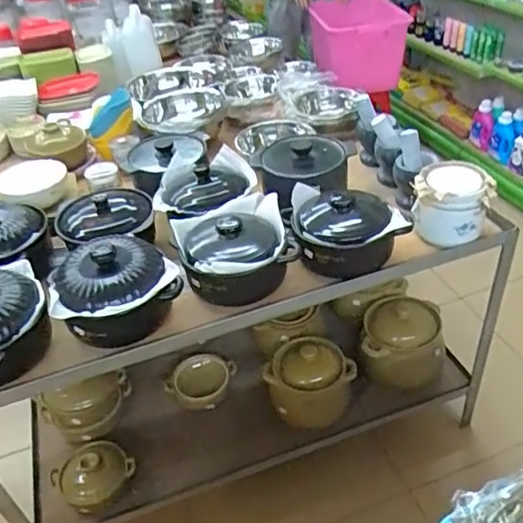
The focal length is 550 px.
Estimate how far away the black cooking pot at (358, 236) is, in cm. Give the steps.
Opposite edges: (291, 229), (413, 229)
Physical size ~ 26.4 cm
Size in the image = 413 - 291 = 122 px
Depth = focal length * physical size / size in the image = 550 * 26.4 / 122 = 119.0 cm
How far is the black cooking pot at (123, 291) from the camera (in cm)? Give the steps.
Opposite edges: (47, 288), (183, 288)
Physical size ~ 26.8 cm
Size in the image = 183 - 47 = 136 px
Depth = focal length * physical size / size in the image = 550 * 26.8 / 136 = 108.4 cm
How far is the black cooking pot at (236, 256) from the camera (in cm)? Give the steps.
Opposite edges: (183, 268), (287, 238)
Physical size ~ 23.3 cm
Size in the image = sqrt((287 - 183)**2 + (268 - 238)**2) = 108 px
Depth = focal length * physical size / size in the image = 550 * 23.3 / 108 = 118.7 cm
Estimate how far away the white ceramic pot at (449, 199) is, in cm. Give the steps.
Opposite edges: (453, 160), (453, 246)
Physical size ~ 19.0 cm
Size in the image = 246 - 160 = 86 px
Depth = focal length * physical size / size in the image = 550 * 19.0 / 86 = 121.5 cm
